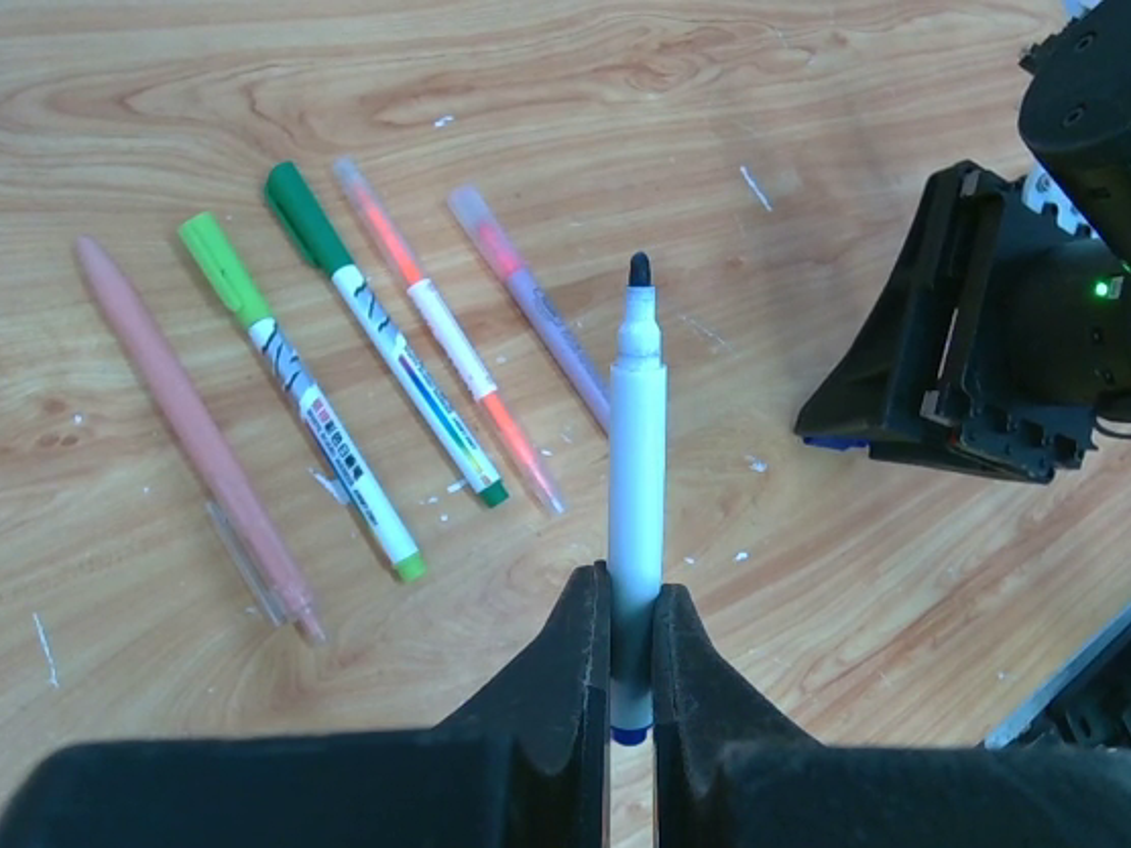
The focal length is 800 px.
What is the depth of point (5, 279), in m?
0.24
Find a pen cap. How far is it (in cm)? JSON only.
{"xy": [289, 194], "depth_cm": 27.6}
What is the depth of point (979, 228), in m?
0.28
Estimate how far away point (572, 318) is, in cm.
33.0
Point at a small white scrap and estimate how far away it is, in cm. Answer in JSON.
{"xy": [45, 645], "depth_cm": 22.5}
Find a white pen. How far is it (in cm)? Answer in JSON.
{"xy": [637, 381], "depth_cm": 11.5}
